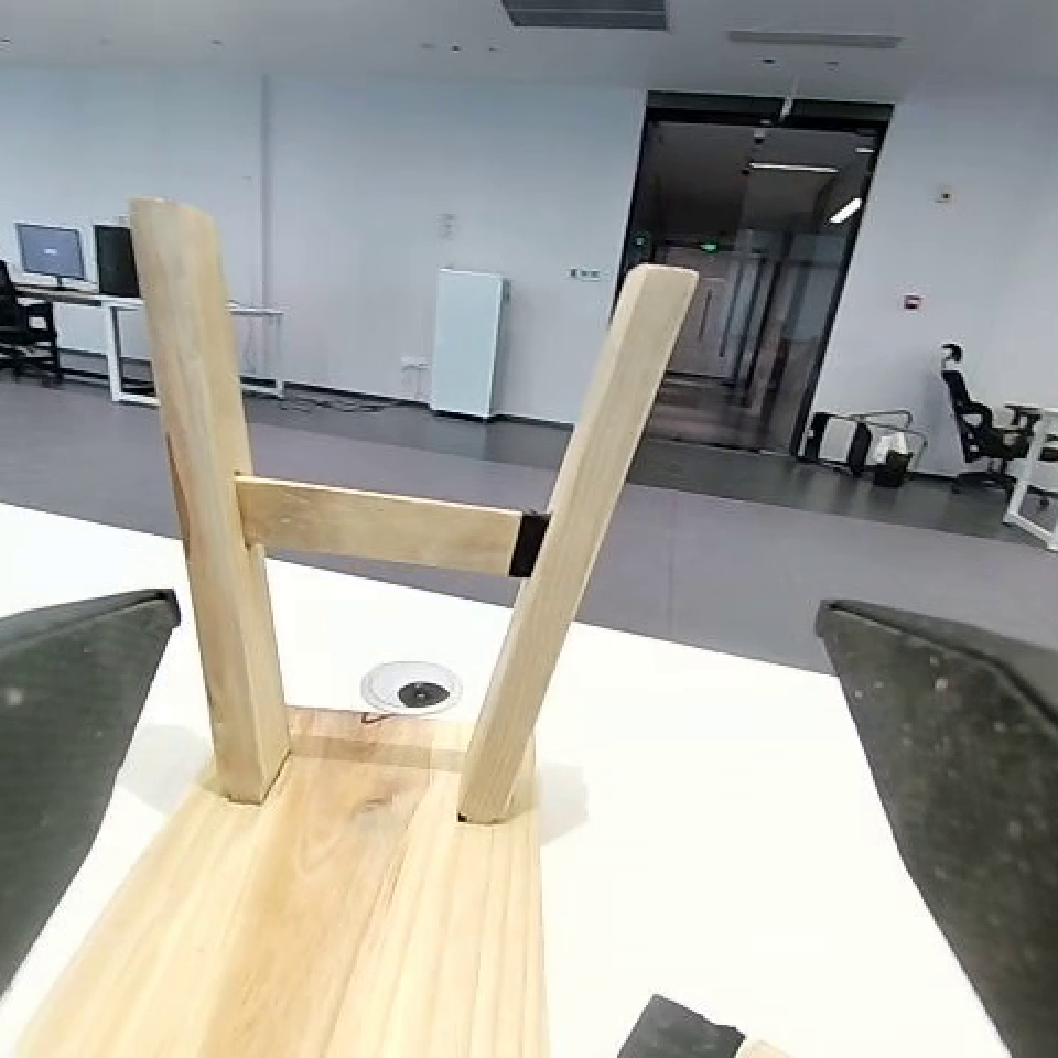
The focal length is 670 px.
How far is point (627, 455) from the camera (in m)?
0.24
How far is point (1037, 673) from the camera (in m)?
0.06
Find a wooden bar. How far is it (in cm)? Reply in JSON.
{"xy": [655, 296], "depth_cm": 22.5}
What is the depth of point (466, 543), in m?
0.25
